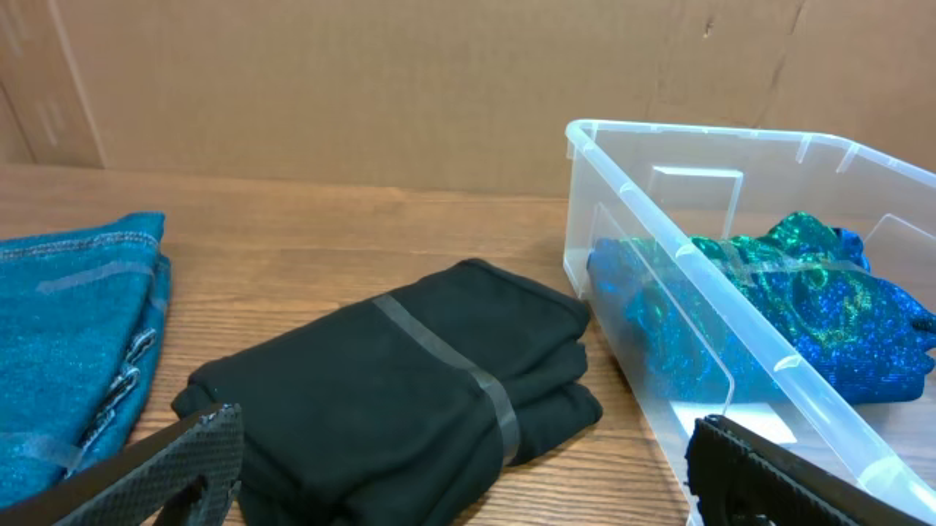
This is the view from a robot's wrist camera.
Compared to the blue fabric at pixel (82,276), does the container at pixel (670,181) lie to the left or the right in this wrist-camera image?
right
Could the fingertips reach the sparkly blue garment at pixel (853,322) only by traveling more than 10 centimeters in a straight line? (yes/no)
yes
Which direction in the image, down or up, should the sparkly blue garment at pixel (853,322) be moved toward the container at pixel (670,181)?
up
